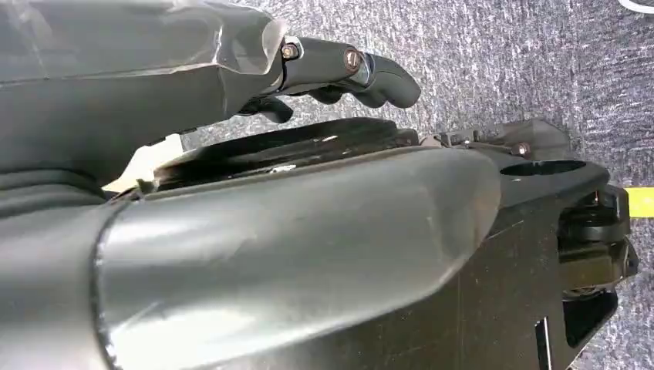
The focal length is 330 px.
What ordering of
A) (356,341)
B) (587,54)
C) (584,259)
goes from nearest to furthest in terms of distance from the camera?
(356,341) → (584,259) → (587,54)

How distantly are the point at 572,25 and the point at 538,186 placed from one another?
0.457m

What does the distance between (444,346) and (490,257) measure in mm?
36

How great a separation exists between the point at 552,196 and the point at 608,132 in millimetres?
454

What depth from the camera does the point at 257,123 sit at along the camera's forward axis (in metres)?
0.883

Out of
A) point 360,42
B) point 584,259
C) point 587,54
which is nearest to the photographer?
point 584,259

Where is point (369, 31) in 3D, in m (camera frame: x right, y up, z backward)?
(0.072, 0.310, -0.654)

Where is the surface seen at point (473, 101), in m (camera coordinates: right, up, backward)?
(0.245, 0.149, -0.571)

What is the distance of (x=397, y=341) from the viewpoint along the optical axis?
0.336ft

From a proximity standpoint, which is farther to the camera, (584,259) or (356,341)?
(584,259)

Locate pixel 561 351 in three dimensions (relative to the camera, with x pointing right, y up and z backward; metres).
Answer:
(0.106, -0.077, -0.152)

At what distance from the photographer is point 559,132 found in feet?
1.636

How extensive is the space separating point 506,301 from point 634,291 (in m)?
0.564

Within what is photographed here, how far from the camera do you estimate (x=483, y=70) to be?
0.552m

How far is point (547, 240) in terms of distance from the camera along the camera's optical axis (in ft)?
0.467

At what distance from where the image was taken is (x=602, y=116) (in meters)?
0.475

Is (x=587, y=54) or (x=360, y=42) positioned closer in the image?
(x=587, y=54)

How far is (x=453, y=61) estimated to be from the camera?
57.5 centimetres

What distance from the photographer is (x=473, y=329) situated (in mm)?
119

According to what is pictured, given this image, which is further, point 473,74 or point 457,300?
point 473,74

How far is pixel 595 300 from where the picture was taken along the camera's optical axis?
0.187 metres

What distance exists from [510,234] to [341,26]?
2.173 ft

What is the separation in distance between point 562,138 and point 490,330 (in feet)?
1.609
